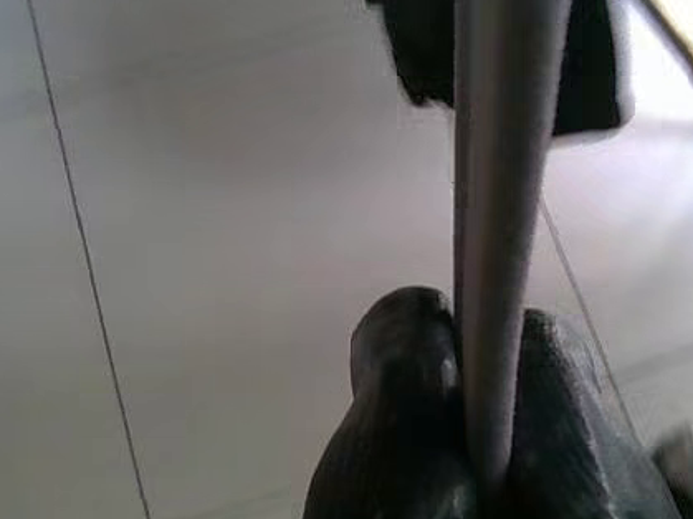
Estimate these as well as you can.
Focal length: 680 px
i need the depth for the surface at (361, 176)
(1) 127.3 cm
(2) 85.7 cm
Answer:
2
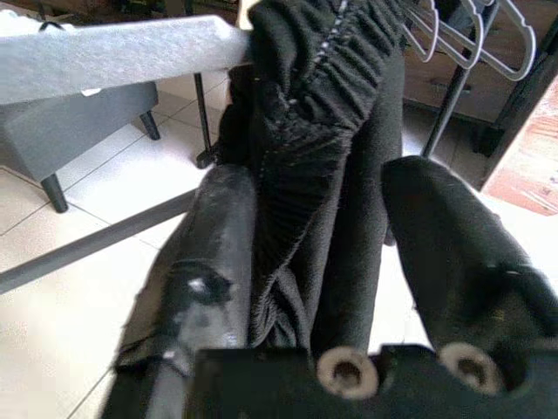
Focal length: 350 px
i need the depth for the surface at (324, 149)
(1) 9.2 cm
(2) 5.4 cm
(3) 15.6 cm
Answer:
1
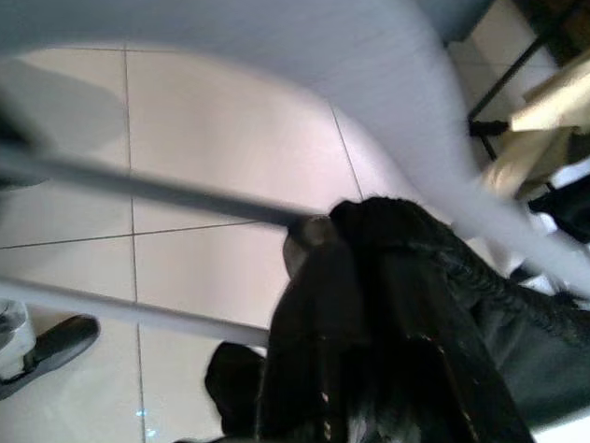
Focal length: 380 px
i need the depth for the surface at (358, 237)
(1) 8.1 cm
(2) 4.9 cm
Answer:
1
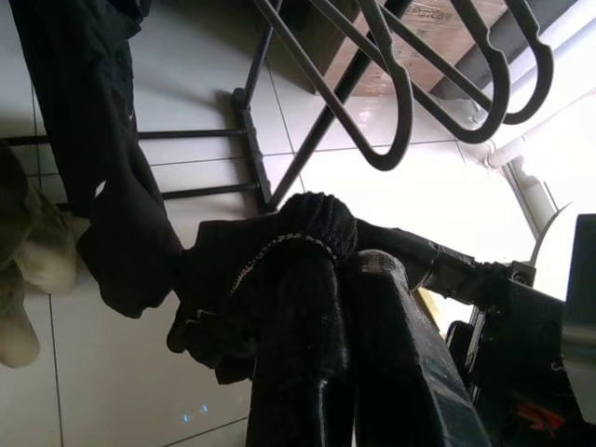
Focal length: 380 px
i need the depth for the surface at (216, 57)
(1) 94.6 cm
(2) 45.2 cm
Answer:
1
